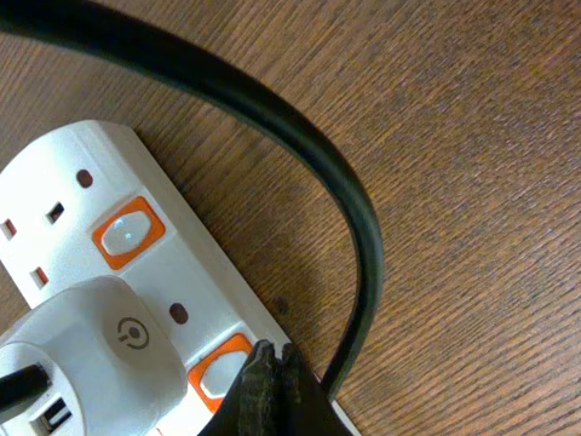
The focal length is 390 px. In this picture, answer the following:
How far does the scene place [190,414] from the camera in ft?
0.389

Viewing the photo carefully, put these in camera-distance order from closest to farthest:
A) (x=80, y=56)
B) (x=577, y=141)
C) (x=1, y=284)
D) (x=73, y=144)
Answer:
(x=577, y=141) < (x=73, y=144) < (x=80, y=56) < (x=1, y=284)

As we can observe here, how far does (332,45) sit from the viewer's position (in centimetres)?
12.6

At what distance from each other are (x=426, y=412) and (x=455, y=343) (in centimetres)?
2.5

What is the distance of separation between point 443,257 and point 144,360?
89 millimetres

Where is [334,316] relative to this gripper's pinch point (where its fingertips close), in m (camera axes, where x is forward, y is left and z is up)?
(0.036, -0.017, 0.002)

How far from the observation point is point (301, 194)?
13.2 centimetres

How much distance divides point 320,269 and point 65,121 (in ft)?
0.408

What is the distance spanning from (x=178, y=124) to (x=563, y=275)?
132 millimetres

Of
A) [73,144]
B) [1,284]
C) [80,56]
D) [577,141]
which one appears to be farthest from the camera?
[1,284]

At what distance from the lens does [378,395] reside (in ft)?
0.422

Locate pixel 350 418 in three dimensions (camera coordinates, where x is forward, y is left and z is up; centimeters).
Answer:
(13.2, -2.0, -6.7)

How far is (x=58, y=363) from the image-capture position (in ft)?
0.301

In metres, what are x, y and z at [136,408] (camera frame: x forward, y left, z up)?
(0.094, 0.037, -0.046)

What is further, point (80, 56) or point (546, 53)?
point (80, 56)

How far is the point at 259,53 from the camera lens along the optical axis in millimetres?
134

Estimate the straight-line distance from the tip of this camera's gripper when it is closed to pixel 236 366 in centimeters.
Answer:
2.8

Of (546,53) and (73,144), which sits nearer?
(546,53)

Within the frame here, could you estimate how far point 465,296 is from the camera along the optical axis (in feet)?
0.388

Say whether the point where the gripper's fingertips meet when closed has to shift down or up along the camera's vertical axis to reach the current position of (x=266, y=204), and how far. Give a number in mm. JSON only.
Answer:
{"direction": "up", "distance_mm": 39}

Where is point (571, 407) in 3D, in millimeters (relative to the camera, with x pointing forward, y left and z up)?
(111, -79, -53)

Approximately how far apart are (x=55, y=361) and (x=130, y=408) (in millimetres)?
21

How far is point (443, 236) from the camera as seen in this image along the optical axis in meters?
0.119

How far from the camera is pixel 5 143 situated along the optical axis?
17.7 centimetres

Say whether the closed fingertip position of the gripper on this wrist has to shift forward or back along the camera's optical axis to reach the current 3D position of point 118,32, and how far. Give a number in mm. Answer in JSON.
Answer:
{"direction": "back", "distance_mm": 49}

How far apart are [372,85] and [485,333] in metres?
0.082

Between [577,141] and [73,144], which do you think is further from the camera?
[73,144]
